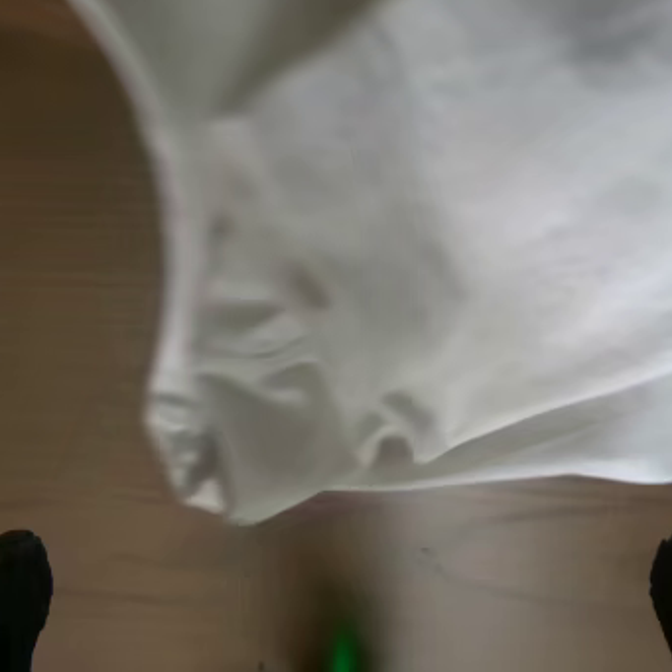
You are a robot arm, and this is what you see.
[INFO] fingertip centering move for the white garment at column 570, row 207: right 68 mm, up 20 mm
